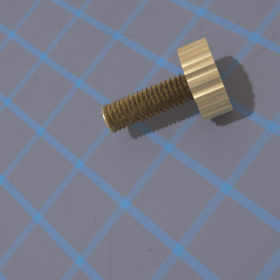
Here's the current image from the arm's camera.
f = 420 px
Does the point at (x=271, y=77) lie beyond 100 mm of the camera?

Yes

Tell me: the point at (x=20, y=60) or the bolt at (x=175, y=91), which is nearer the camera?

The bolt at (x=175, y=91)

How far into the scene is the point at (x=126, y=50), counting from the camera?

About 258 mm

